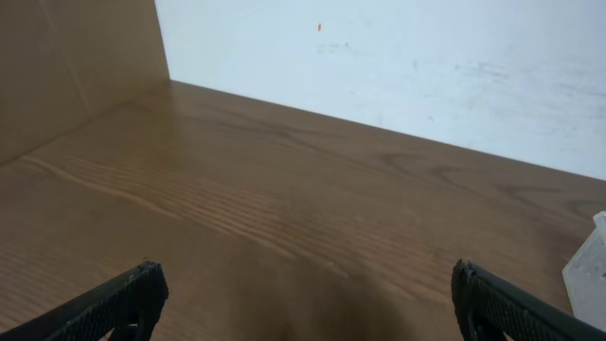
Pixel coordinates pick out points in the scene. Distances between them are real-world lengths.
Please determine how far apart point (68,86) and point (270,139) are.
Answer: About 13.6 in apart.
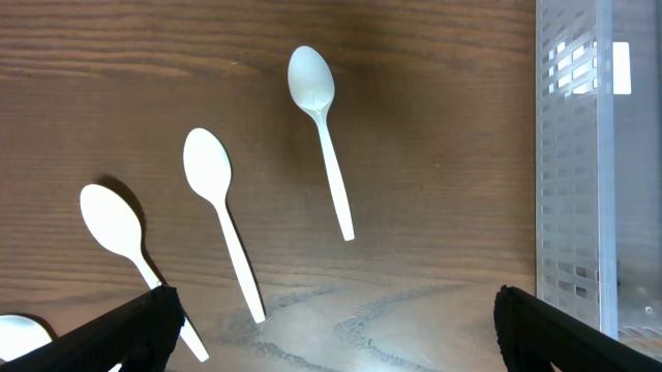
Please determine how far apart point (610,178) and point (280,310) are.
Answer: About 9.6 in apart.
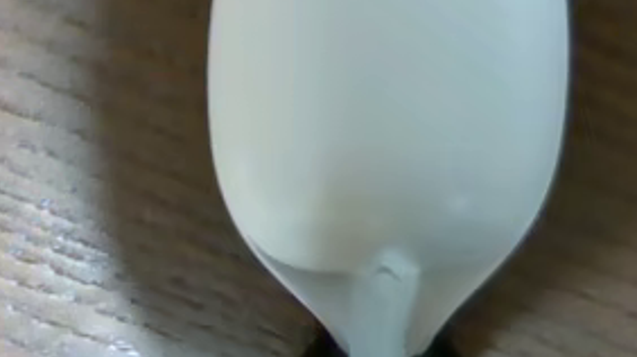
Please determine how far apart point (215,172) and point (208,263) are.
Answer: About 0.5 in apart.
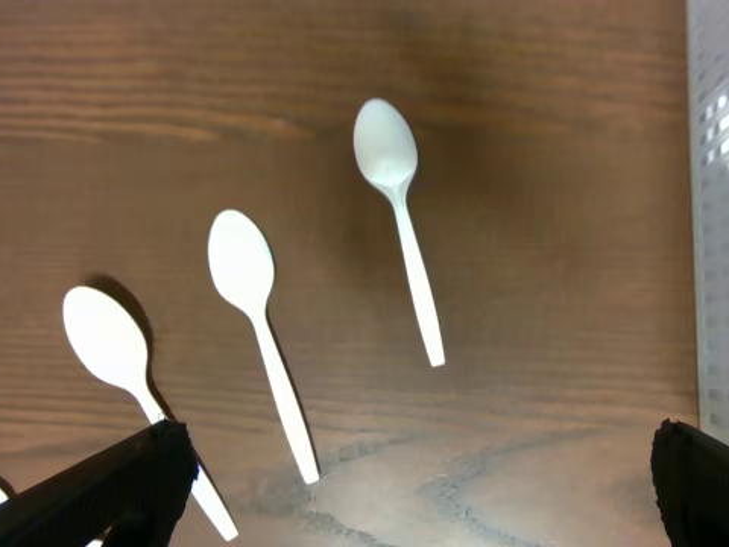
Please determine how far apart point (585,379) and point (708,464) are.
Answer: About 8.7 in apart.
